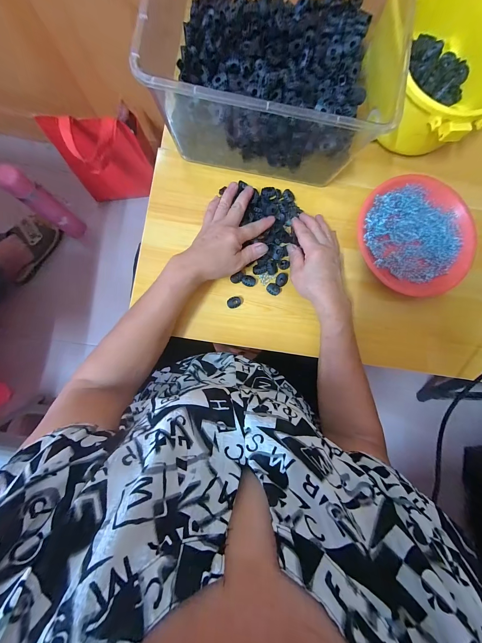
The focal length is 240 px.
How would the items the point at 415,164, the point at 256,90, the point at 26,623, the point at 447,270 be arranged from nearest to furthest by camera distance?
the point at 26,623
the point at 256,90
the point at 447,270
the point at 415,164

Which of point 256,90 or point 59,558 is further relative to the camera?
point 256,90

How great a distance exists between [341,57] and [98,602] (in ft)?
2.02

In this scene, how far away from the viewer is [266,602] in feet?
0.43

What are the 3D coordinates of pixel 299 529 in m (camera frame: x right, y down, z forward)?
(0.040, 0.141, 0.165)

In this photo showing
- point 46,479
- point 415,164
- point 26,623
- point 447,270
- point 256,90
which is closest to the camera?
point 26,623

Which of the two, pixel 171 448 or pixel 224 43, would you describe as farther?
pixel 224 43

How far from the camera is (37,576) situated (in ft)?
0.42

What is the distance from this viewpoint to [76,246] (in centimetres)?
89.0

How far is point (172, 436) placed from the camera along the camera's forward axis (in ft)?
0.67

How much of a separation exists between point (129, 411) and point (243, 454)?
0.467 ft

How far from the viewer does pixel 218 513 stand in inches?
6.63

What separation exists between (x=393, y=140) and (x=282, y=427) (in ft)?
1.51

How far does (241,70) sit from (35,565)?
0.54 metres

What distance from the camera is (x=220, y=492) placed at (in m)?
0.18

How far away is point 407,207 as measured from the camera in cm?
39.9

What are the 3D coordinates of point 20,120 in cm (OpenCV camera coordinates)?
(-71.3, -65.1, 78.9)

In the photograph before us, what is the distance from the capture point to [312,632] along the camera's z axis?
12.6cm

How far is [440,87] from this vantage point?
38.1 cm

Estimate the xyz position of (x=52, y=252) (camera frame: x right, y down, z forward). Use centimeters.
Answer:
(-65.6, -24.1, 84.7)

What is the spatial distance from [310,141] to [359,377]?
1.051 ft

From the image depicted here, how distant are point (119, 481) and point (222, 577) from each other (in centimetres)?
9.1

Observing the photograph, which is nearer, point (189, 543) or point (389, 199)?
point (189, 543)
